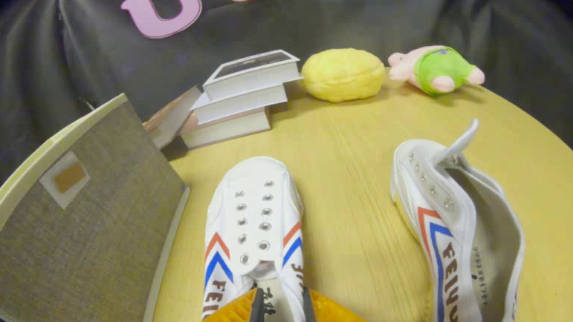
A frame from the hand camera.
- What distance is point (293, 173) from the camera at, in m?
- 0.297 m
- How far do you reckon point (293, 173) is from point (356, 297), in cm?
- 18.3 cm
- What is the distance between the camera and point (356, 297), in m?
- 0.150 m
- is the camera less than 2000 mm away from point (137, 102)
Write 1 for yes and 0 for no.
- 1
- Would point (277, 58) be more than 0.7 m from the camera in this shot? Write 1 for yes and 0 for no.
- 0
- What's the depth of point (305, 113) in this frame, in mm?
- 425 mm
